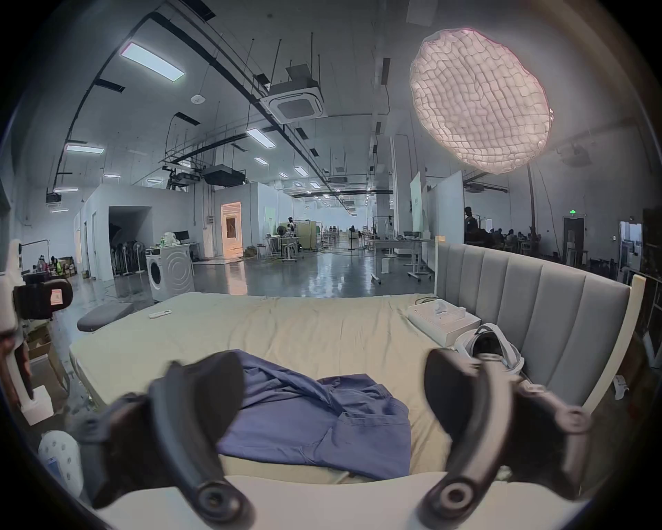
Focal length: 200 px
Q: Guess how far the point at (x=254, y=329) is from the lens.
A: 0.83 m
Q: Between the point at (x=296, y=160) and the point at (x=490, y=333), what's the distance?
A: 8.30 m
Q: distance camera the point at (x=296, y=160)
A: 7.21 m
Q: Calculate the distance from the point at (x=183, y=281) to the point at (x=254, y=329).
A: 2.51 m
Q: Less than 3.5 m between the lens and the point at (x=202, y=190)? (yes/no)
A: no
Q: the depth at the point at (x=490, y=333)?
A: 0.48 m
